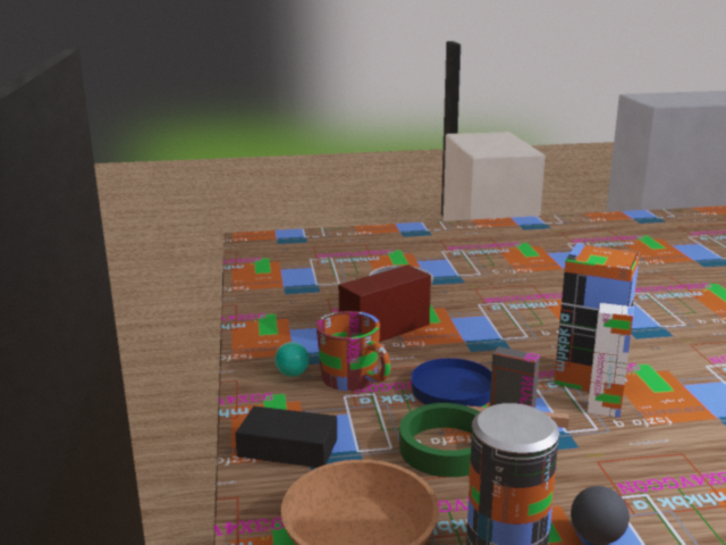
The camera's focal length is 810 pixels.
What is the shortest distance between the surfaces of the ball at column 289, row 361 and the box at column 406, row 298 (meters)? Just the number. 0.081
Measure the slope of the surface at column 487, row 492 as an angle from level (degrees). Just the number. 90
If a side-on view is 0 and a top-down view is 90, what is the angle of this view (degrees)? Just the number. 22
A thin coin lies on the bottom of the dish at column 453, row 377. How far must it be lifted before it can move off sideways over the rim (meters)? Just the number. 0.011
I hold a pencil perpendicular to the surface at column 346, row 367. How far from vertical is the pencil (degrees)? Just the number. 86
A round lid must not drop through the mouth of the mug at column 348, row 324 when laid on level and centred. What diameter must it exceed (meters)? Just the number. 0.064
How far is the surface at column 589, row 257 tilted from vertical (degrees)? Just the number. 89
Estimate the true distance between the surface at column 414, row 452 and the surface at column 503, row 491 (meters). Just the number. 0.168
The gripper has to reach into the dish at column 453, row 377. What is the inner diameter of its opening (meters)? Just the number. 0.092
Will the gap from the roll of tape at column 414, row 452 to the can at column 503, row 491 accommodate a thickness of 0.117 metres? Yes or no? No.
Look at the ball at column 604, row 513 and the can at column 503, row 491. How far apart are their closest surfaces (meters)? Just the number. 0.023
